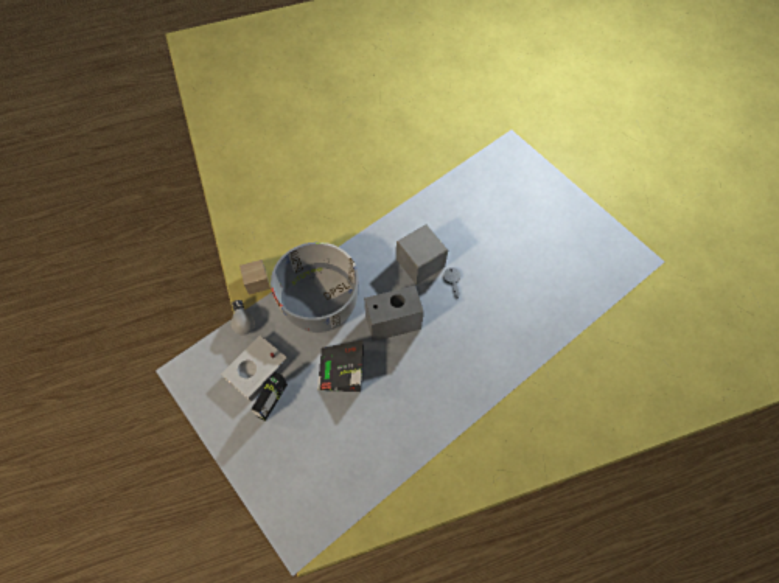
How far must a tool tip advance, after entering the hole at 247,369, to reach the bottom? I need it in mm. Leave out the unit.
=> 10
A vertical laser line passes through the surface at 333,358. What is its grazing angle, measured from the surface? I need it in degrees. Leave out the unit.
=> 58
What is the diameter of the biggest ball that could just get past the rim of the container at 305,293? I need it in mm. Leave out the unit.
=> 103
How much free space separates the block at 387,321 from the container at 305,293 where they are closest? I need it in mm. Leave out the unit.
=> 12
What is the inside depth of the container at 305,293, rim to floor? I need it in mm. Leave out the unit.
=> 54
